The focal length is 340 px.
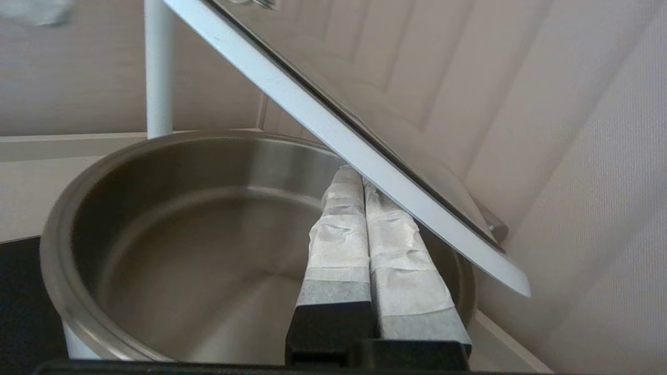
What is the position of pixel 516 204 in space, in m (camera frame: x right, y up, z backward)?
(0.190, -0.017, -0.350)

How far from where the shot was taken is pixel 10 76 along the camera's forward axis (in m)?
0.43

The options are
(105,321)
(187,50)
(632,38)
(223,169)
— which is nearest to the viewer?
(105,321)

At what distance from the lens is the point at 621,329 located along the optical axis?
0.29 metres

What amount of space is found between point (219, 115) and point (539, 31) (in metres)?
0.52

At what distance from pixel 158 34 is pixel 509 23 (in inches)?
15.71

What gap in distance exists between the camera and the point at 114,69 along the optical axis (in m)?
0.50

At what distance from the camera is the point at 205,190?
1.315ft

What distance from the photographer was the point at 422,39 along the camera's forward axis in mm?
417

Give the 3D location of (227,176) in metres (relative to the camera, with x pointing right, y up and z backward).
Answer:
(-0.133, 0.016, -0.412)

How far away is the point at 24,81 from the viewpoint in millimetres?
442

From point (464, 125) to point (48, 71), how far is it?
553 mm

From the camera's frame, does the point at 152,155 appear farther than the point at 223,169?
No

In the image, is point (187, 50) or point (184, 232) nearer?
point (184, 232)

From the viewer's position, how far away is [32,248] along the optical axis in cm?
31.8

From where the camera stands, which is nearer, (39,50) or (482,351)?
(482,351)

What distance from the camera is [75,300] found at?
6.80 inches

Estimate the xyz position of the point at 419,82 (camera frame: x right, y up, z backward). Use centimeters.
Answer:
(10.7, 13.6, -42.5)

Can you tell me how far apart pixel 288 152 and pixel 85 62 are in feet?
1.10

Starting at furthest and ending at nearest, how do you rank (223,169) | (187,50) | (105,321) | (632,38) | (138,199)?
(187,50) > (223,169) > (138,199) > (632,38) > (105,321)

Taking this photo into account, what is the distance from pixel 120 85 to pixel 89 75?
0.133ft

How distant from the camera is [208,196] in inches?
15.84

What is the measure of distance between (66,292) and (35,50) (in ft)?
1.42
